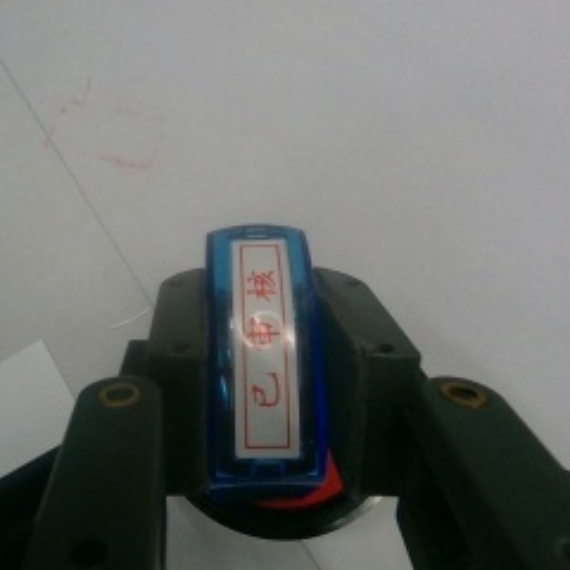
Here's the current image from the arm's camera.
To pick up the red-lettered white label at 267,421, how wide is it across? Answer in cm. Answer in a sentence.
The estimated width of the red-lettered white label at 267,421 is 1.0 cm.

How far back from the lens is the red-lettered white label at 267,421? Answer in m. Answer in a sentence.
The camera sees the red-lettered white label at 267,421 at a depth of 0.087 m.

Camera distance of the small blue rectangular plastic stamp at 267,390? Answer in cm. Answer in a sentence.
The small blue rectangular plastic stamp at 267,390 sits 8.8 cm from the camera.

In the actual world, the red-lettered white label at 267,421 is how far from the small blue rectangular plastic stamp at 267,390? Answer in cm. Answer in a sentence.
The small blue rectangular plastic stamp at 267,390 lies at a distance from the red-lettered white label at 267,421 of about 0.5 cm.

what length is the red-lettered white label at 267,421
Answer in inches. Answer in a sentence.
The overall length of the red-lettered white label at 267,421 works out to 1.5 in.

